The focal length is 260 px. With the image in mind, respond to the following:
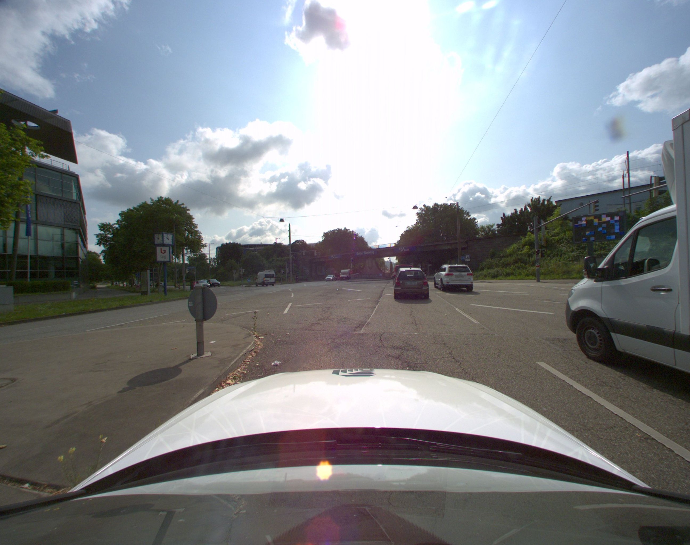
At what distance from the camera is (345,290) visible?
20.1 m

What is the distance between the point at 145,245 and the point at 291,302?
3820 cm

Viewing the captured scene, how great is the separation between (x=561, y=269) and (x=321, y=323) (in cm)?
608

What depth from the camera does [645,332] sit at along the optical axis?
3.02 meters

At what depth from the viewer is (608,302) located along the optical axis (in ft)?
12.3

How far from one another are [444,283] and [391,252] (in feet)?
130

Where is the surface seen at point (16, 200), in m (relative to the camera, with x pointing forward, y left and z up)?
(12.57, 16.20, 3.40)

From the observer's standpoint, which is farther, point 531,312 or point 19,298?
point 19,298

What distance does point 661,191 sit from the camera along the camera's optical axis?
2816 millimetres

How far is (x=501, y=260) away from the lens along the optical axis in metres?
35.5

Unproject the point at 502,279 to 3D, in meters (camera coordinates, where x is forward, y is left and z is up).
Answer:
(31.27, -18.47, -1.04)

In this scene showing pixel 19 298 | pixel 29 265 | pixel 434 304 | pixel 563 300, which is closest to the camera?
pixel 563 300

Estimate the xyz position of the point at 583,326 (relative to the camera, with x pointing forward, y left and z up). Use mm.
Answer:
(4171, -3775, -892)

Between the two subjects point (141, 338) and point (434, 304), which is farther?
point (434, 304)

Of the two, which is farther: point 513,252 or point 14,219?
point 513,252

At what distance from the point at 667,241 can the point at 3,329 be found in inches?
760

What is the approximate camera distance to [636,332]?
312 centimetres

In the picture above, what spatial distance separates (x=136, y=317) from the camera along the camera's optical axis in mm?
11904

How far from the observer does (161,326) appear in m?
7.97

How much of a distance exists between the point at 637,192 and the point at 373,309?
8.45 meters

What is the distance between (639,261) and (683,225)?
0.59m

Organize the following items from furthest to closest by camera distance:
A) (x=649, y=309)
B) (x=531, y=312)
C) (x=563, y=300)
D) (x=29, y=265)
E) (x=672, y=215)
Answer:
(x=29, y=265) → (x=531, y=312) → (x=563, y=300) → (x=649, y=309) → (x=672, y=215)

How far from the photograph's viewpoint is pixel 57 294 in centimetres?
2391
